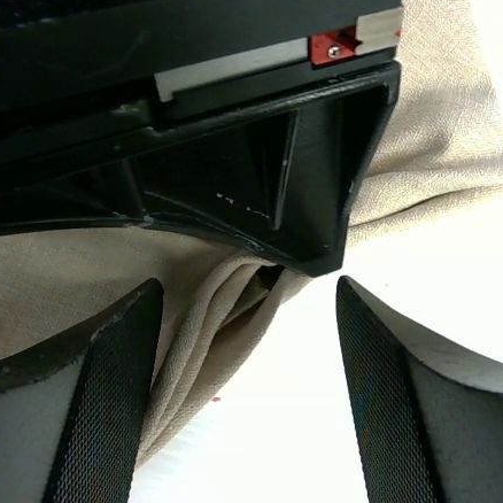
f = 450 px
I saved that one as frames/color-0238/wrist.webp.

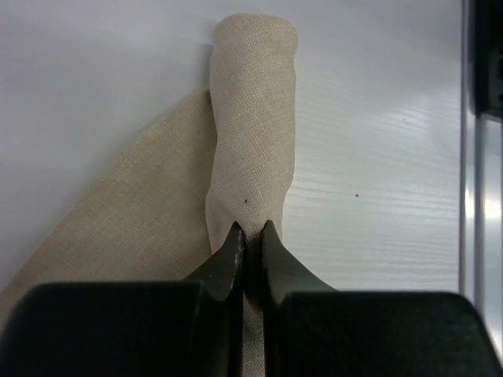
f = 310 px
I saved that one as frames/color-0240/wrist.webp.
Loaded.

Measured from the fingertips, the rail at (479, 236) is 19.2 cm away.
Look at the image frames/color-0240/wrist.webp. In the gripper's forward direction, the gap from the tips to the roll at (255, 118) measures 3.9 cm.
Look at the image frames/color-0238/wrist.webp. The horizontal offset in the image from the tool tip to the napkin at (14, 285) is 7.4 cm left.
